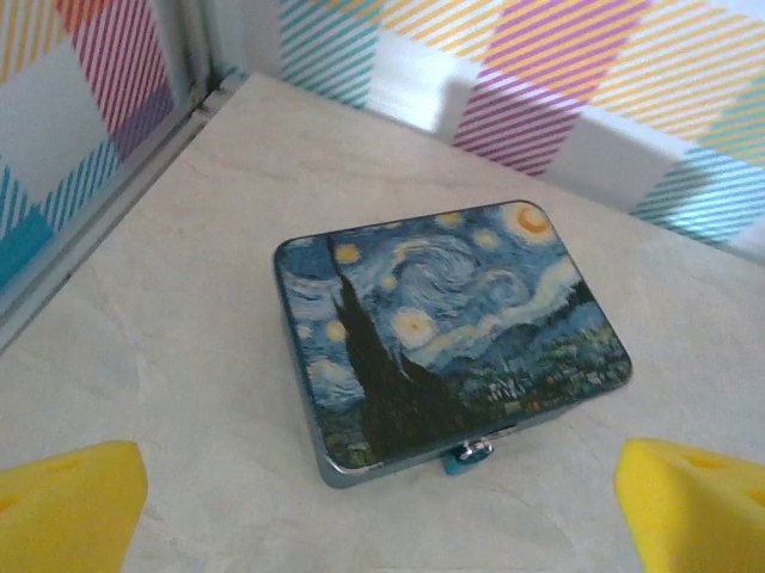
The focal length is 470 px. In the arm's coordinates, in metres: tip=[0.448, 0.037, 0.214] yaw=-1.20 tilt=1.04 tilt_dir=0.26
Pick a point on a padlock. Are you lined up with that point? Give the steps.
Padlock: at (467, 456)
Going straight down, the gripper lands at: (313, 544)
Gap right in the image ≈ 0.080 m
Gap up in the image ≈ 0.040 m
Image right, in the arm's axes = (cos(yaw), sin(yaw)) = (cos(-1.20), sin(-1.20)) = (0.362, -0.932)
Image up, in the arm's axes = (-sin(yaw), cos(yaw)) = (0.932, 0.362)
Move = gap right × image right + gap up × image up = 0.080 × (0.362, -0.932) + 0.040 × (0.932, 0.362) = (0.066, -0.060) m
New position = tip + move = (0.448, 0.037) + (0.066, -0.060) = (0.514, -0.023) m
Length of the move = √(0.066² + (-0.060)²) = 0.089 m
Lined up (within 0.02 m)? 0.089 ≥ 0.02, so no
